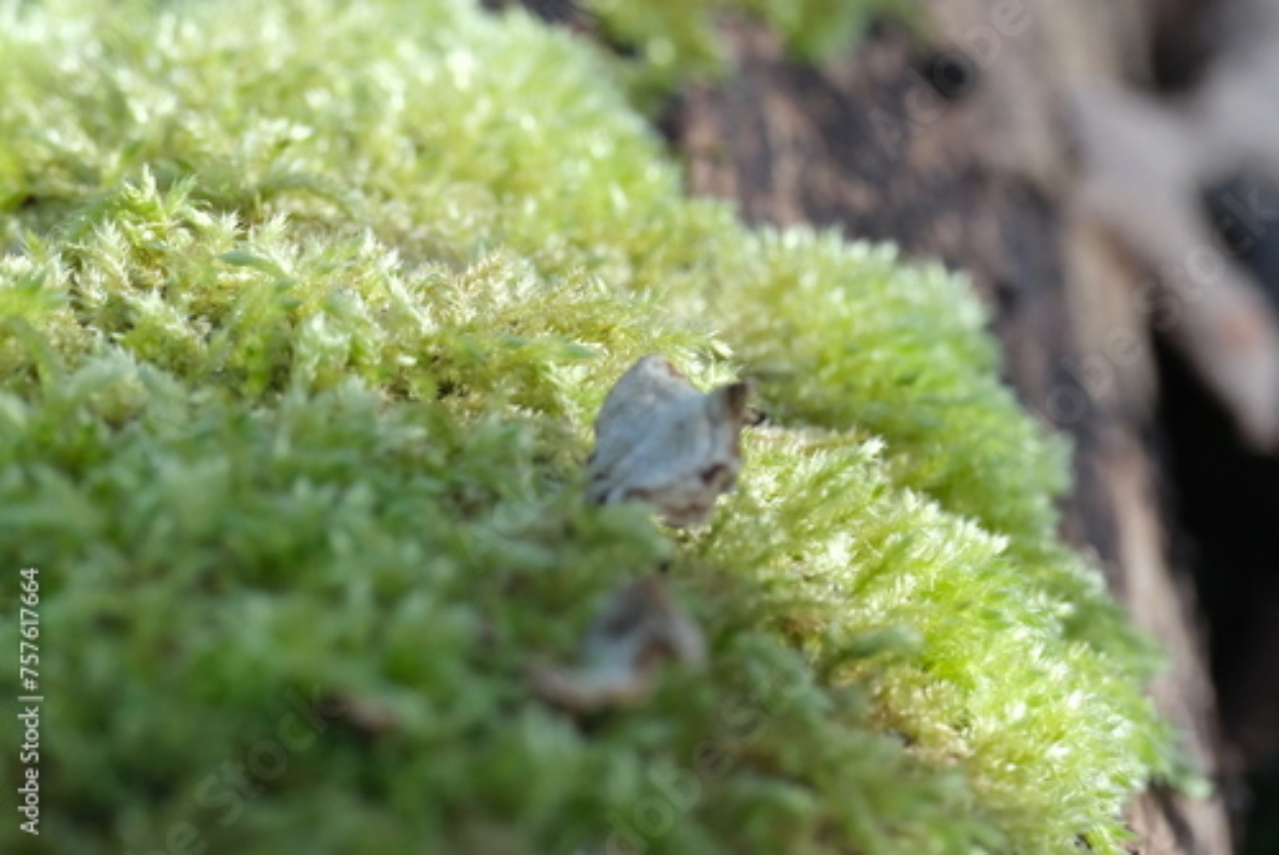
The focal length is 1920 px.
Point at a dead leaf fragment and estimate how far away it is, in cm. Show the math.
Location: (625, 651)
Edges: (548, 700), (681, 610)
Size in pixels = sqrt((681 - 548)^2 + (700 - 610)^2) = 161 px
Physical size ≈ 1.5 cm
Distance = focal length * physical size / size in pixels = 1920 * 1.5 / 161 = 17.9 cm
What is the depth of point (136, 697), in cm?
17.6
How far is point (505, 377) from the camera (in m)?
0.228
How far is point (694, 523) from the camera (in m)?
0.210
